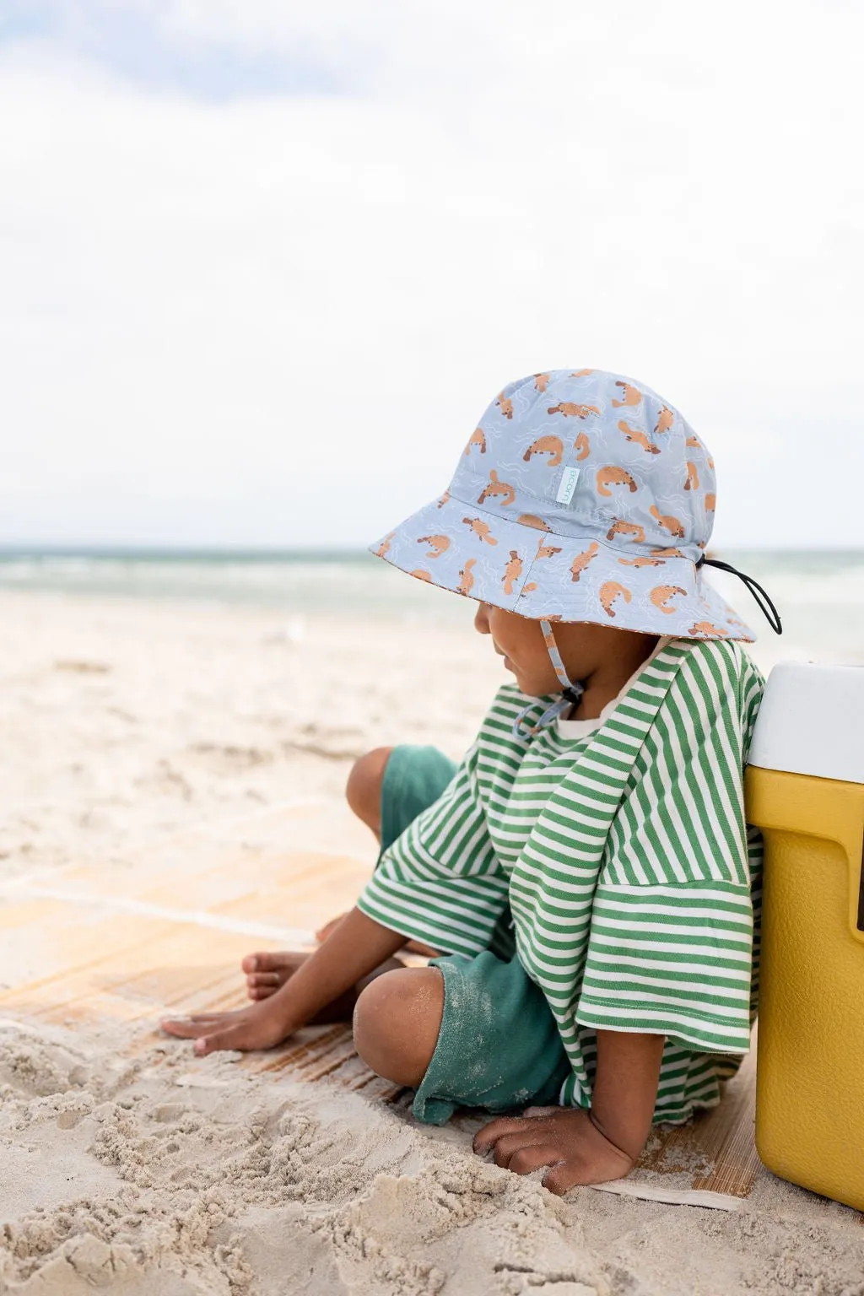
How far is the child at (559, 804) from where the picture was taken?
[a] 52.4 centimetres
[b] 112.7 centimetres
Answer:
b
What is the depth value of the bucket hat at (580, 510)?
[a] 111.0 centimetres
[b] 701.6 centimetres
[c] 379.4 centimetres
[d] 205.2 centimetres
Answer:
a
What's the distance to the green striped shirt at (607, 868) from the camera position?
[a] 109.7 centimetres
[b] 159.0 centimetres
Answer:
a
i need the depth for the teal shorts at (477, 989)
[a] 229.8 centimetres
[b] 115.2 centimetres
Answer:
b
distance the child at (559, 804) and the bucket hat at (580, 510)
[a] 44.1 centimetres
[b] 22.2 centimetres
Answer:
b
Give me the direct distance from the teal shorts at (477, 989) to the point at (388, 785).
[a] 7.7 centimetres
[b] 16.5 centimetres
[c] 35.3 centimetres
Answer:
c
